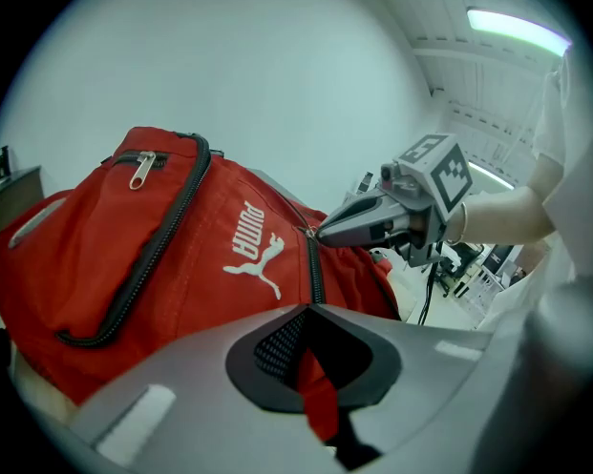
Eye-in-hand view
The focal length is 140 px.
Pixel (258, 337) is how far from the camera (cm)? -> The camera is 6.3 centimeters from pixel (258, 337).
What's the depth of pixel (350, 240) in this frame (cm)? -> The camera is 14.8 centimeters from pixel (350, 240).
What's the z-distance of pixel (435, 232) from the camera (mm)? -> Roughly 114 millimeters from the viewpoint.
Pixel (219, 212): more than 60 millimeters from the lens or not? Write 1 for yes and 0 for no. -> 1
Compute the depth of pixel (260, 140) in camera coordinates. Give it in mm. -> I'd estimate 763 millimeters.
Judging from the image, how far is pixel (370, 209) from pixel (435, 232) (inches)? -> 3.0 inches
